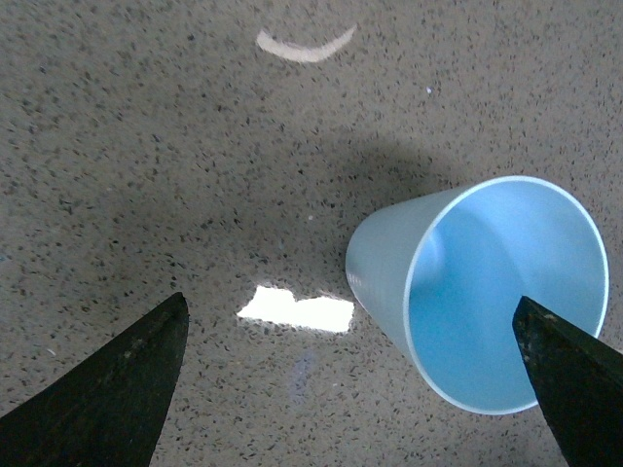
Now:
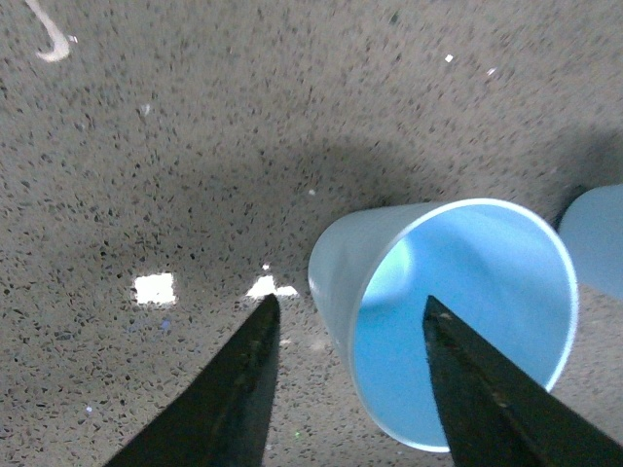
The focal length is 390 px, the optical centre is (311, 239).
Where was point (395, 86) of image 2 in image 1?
out of view
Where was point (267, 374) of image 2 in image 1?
on the gripper
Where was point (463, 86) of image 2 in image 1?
out of view
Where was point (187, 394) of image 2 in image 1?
on the gripper
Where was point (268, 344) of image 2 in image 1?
on the gripper
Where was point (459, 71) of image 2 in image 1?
out of view
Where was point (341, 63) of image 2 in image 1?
out of view
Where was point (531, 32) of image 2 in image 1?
out of view
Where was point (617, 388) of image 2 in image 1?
out of view
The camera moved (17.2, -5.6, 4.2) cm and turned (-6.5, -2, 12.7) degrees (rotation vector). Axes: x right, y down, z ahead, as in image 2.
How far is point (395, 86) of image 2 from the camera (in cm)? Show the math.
In image 1: out of view, so can't triangulate
Depth by eye: about 18.5 cm
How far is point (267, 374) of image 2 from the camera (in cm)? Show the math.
In image 1: it moves with the camera, so can't triangulate
Depth by eye: about 8.3 cm
